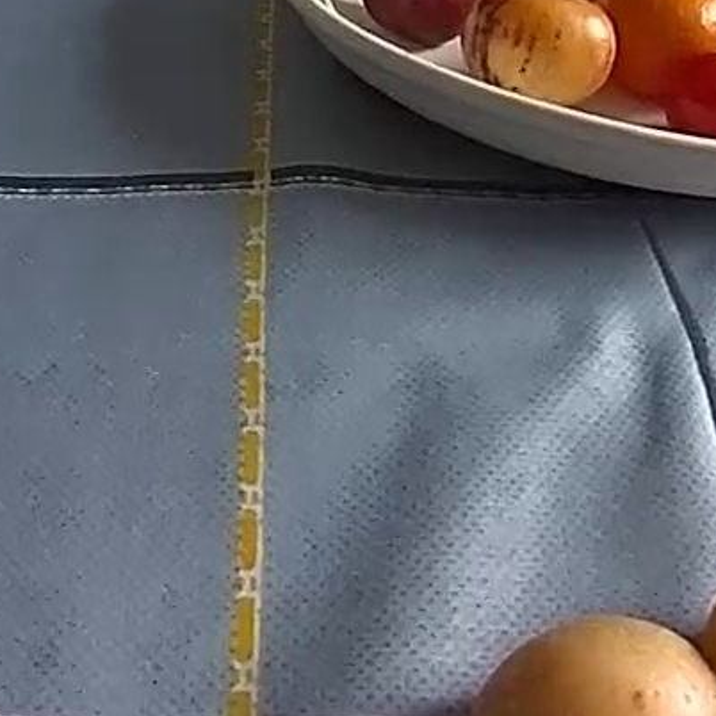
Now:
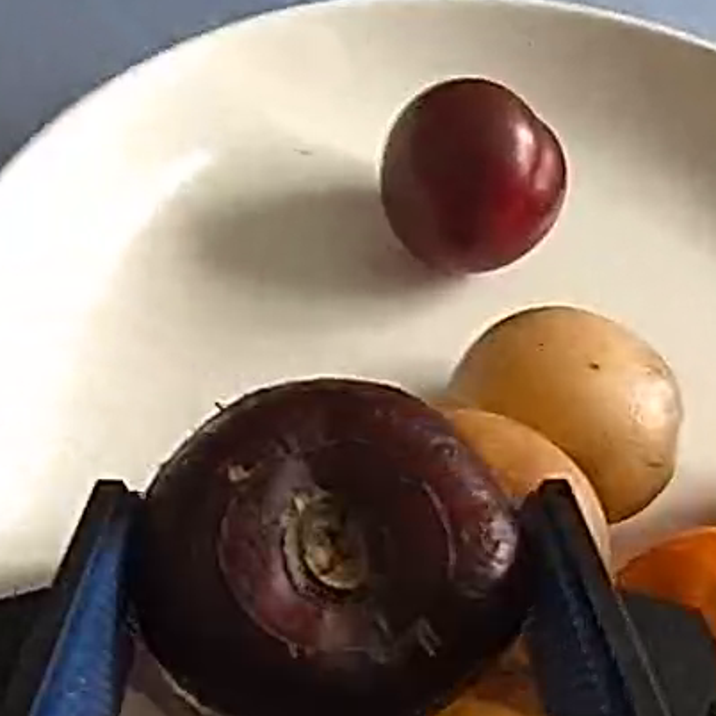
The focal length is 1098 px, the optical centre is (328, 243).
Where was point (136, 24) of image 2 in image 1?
out of view
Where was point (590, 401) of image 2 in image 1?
out of view
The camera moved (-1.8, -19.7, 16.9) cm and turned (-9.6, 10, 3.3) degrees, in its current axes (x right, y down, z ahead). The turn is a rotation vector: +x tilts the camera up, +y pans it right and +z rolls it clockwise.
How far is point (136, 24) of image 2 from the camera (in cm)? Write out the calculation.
Match in image 1: out of view, so can't triangulate
Estimated depth ≈ 30.4 cm
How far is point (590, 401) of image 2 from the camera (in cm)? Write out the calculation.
Match in image 1: out of view, so can't triangulate
Estimated depth ≈ 18.6 cm
